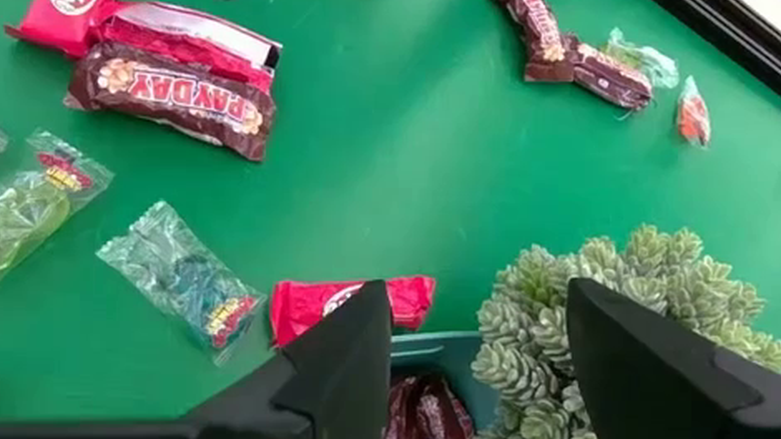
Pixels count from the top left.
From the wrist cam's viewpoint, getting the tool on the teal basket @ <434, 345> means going down.
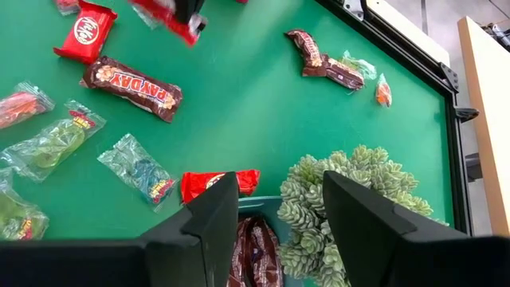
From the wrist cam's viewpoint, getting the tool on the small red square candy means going up.
